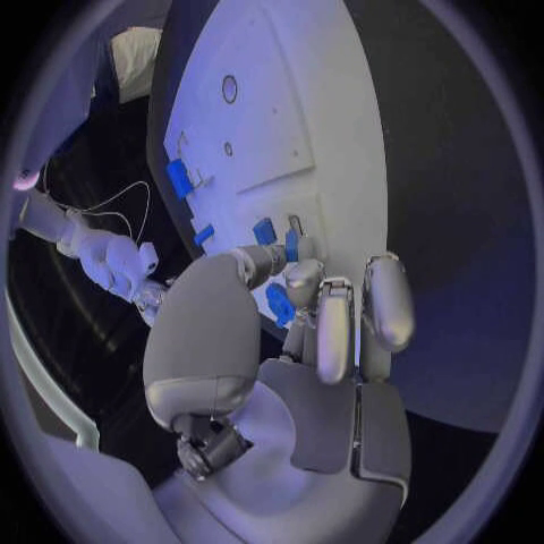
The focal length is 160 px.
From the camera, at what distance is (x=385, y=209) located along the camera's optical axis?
0.086 m

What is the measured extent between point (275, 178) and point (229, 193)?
0.280 feet

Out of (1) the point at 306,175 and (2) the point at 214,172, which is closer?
(1) the point at 306,175

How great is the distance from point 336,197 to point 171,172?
0.917 ft

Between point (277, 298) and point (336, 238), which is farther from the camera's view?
point (277, 298)

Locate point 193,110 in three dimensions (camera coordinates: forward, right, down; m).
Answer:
(0.140, -0.105, -0.166)

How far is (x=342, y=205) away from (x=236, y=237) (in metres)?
0.170

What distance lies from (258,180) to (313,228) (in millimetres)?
64

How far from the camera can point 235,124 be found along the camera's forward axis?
11.7cm

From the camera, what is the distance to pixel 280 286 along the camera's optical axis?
0.227 m

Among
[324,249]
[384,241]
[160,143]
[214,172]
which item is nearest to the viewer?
[384,241]

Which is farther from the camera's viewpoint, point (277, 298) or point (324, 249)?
point (277, 298)

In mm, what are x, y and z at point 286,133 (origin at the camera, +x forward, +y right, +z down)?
(96, 9, -82)

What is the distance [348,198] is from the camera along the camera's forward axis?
0.331 feet

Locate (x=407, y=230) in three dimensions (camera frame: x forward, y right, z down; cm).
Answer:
(8.2, 9.3, -2.3)

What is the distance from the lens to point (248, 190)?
0.165 m

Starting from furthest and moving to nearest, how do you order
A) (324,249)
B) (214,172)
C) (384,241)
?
(214,172), (324,249), (384,241)

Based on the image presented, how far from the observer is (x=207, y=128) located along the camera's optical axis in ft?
0.464

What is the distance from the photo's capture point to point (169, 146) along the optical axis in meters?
0.237

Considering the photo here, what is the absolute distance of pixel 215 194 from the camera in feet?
0.701

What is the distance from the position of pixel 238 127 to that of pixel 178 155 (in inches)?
7.71

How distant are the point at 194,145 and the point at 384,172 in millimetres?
224

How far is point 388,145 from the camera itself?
0.066m
